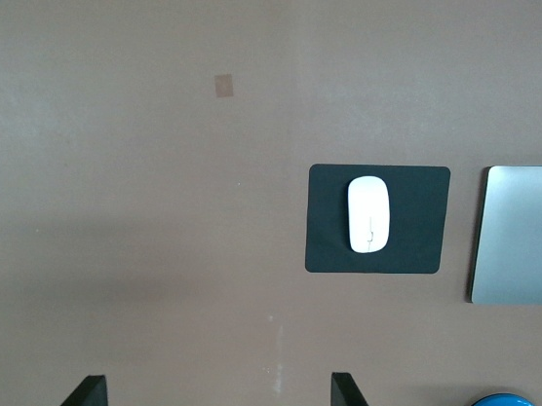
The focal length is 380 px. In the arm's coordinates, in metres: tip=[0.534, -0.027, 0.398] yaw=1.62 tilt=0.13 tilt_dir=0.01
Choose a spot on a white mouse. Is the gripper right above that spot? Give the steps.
White mouse: pixel (368, 195)
Spot straight below the gripper: (238, 221)
Error right in the picture ≈ 0.186 m
Error up in the picture ≈ 0.037 m
Picture right, in the arm's axes = (cos(yaw), sin(yaw)) = (cos(1.62), sin(1.62)) = (-0.049, 0.999)
Picture up, in the arm's axes = (-sin(yaw), cos(yaw)) = (-0.999, -0.049)
Move = error right × picture right + error up × picture up = 0.186 × (-0.049, 0.999) + 0.037 × (-0.999, -0.049) = (-0.046, 0.184) m
Goal = tip + move = (0.534, -0.027) + (-0.046, 0.184) = (0.488, 0.157) m
Distance to move = √((-0.046)² + 0.184²) = 0.190 m
Lined up (within 0.02 m)? 0.190 ≥ 0.02, so no
